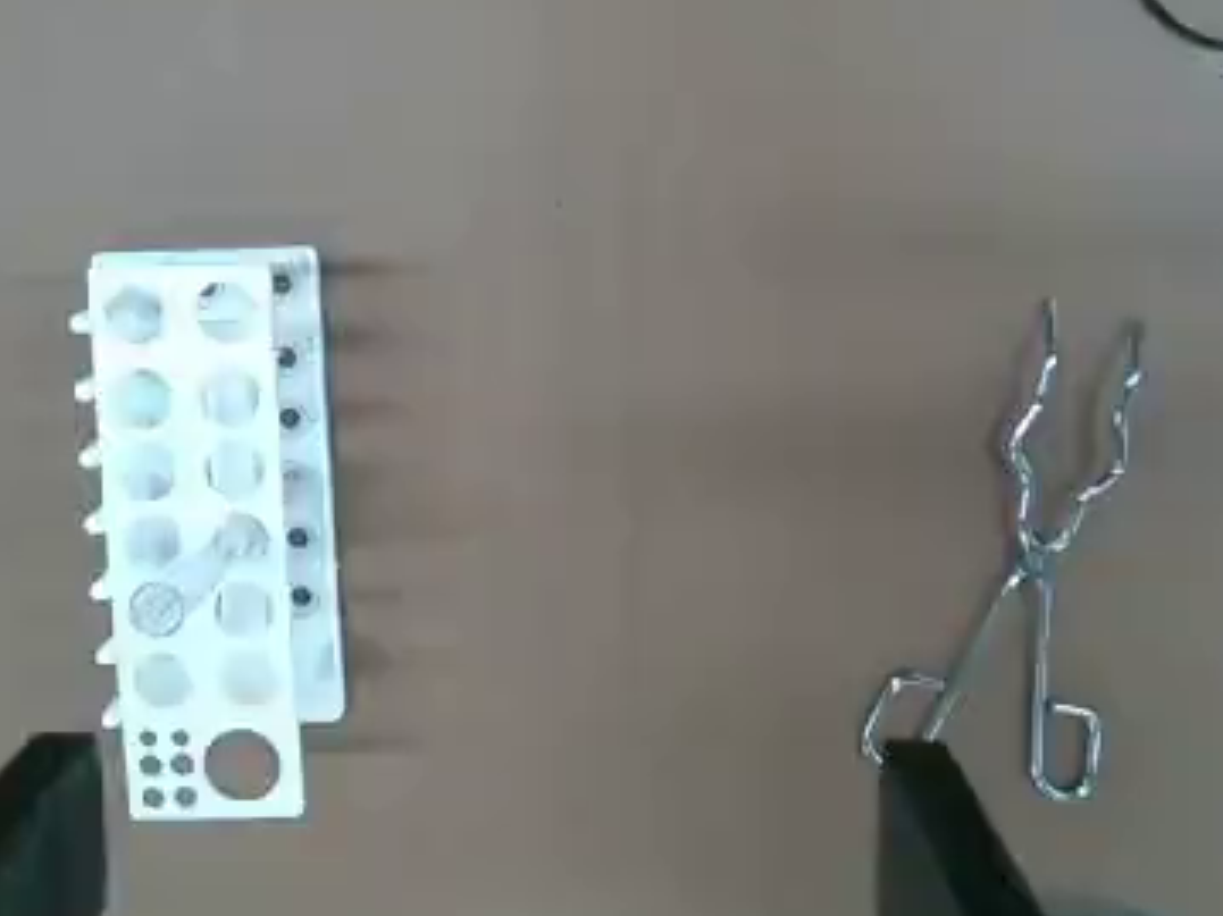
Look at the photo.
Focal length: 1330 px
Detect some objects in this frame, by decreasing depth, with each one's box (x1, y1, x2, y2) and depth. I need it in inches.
- metal tongs: [858, 300, 1145, 804], 23.8 in
- white plastic test tube rack: [75, 249, 347, 821], 19.8 in

